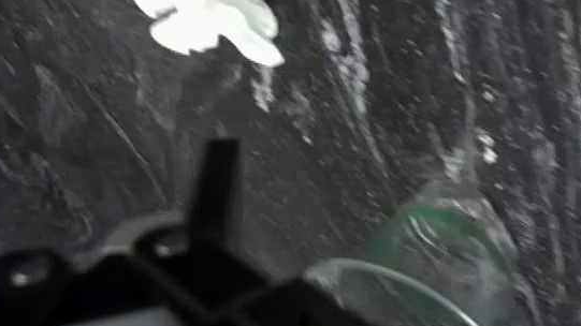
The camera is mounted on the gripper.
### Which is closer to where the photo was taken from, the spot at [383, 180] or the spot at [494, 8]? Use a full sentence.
Between the spot at [383, 180] and the spot at [494, 8], the one closer to the camera is the spot at [494, 8].

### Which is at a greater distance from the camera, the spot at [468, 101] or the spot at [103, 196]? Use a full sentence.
Measured from the camera, the farther of the spot at [468, 101] and the spot at [103, 196] is the spot at [103, 196].

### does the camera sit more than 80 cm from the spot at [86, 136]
No.

